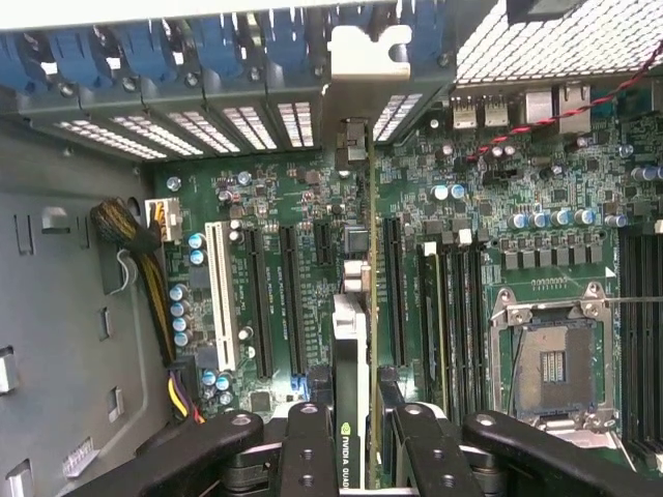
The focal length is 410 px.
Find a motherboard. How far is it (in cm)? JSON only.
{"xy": [502, 245], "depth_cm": 24.5}
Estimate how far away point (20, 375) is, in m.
0.13
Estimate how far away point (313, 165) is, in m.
0.24
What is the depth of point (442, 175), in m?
0.24
